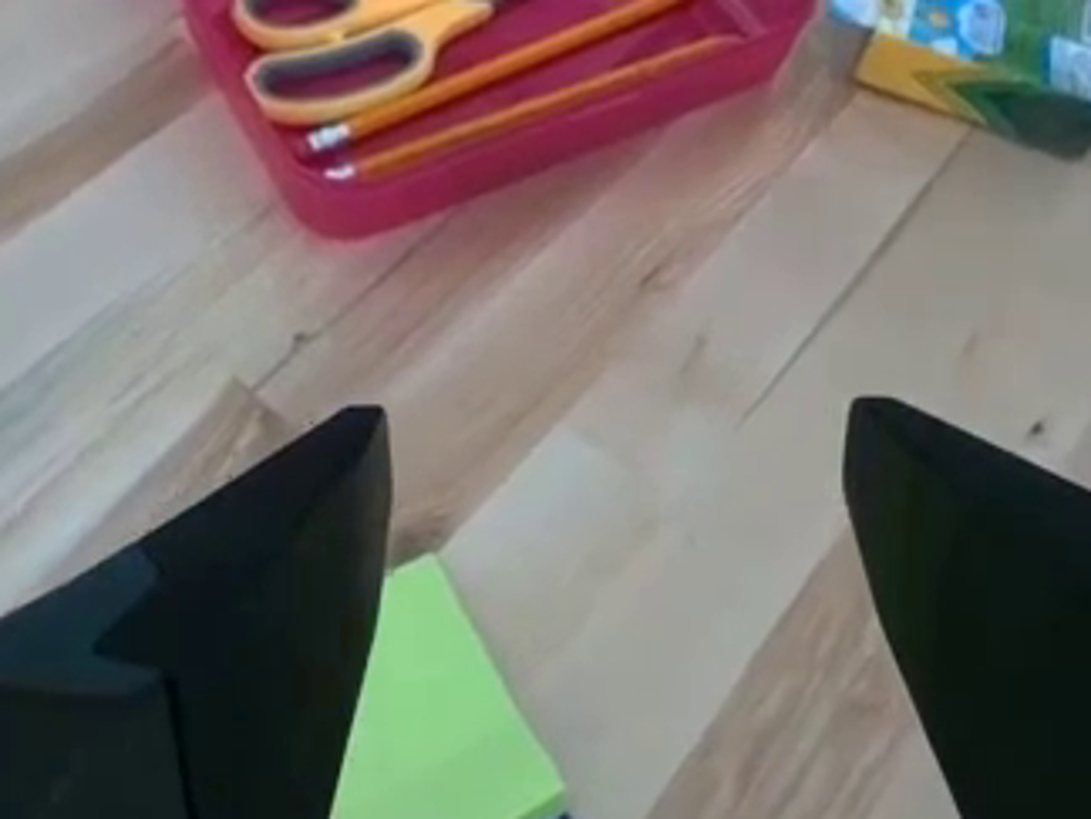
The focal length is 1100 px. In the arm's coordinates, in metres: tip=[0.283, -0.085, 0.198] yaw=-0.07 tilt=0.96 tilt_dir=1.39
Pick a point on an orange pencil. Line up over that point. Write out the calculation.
Orange pencil: pixel (385, 163)
Where the gripper would land: (430, 782)
Offset right in the picture ≈ -0.024 m
Offset up in the picture ≈ 0.202 m
Picture right, in the arm's axes = (cos(yaw), sin(yaw)) = (cos(-0.07), sin(-0.07)) = (0.998, -0.070)
Picture up, in the arm's axes = (-sin(yaw), cos(yaw)) = (0.070, 0.998)
Move = offset right * picture right + offset up * picture up = -0.024 * (0.998, -0.070) + 0.202 * (0.070, 0.998) = (-0.010, 0.203) m
Target = tip + move = (0.283, -0.085) + (-0.010, 0.203) = (0.273, 0.118) m
Distance to move = sqrt((-0.010)^2 + 0.203^2) = 0.203 m
Lined up before the move (within 0.02 m)? 0.203 >= 0.02, so no
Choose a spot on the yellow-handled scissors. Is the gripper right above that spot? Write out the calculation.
Yellow-handled scissors: pixel (385, 25)
Where the gripper would land: (430, 782)
Offset right in the picture ≈ -0.029 m
Offset up in the picture ≈ 0.270 m
Picture right, in the arm's axes = (cos(yaw), sin(yaw)) = (cos(-0.07), sin(-0.07)) = (0.998, -0.070)
Picture up, in the arm's axes = (-sin(yaw), cos(yaw)) = (0.070, 0.998)
Move = offset right * picture right + offset up * picture up = -0.029 * (0.998, -0.070) + 0.270 * (0.070, 0.998) = (-0.010, 0.271) m
Target = tip + move = (0.283, -0.085) + (-0.010, 0.271) = (0.273, 0.186) m
Distance to move = sqrt((-0.010)^2 + 0.271^2) = 0.271 m
Lined up (within 0.02 m)? 0.271 >= 0.02, so no
